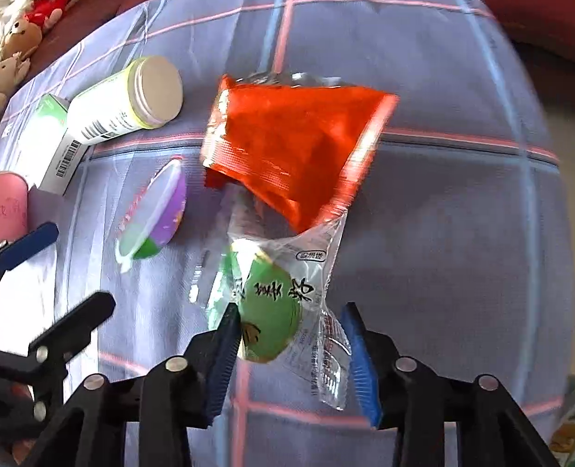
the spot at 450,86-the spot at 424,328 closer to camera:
The spot at 424,328.
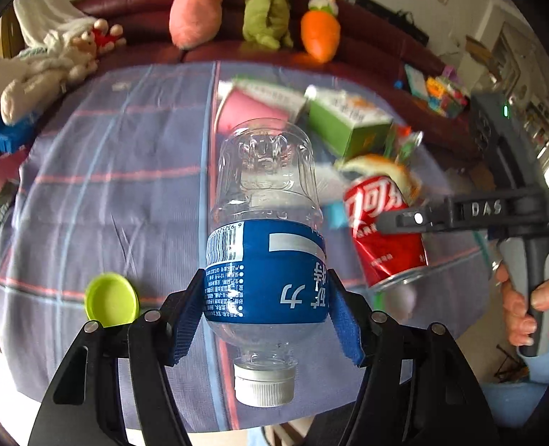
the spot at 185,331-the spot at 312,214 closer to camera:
The spot at 185,331.
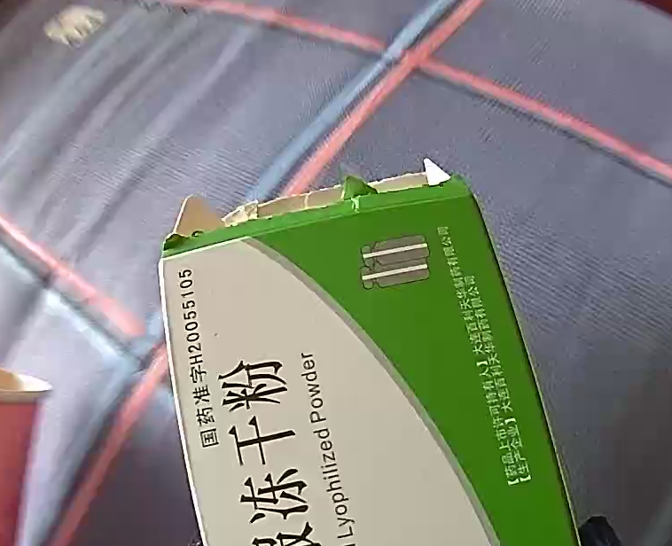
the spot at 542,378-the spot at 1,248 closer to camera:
The spot at 542,378.
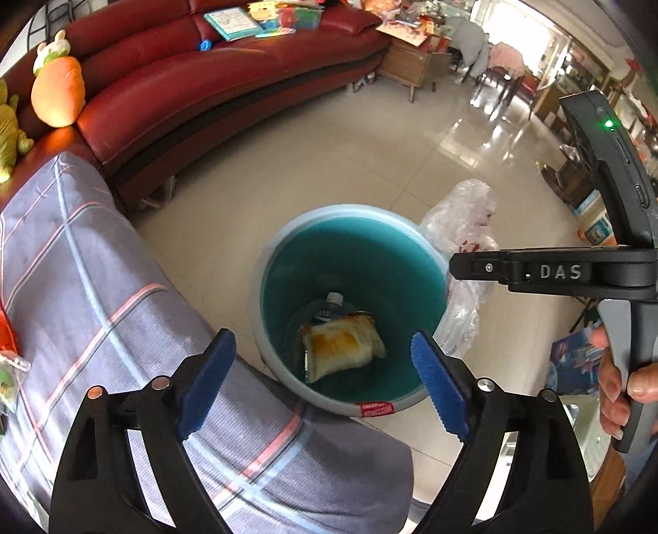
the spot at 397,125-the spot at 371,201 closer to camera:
The spot at 371,201.
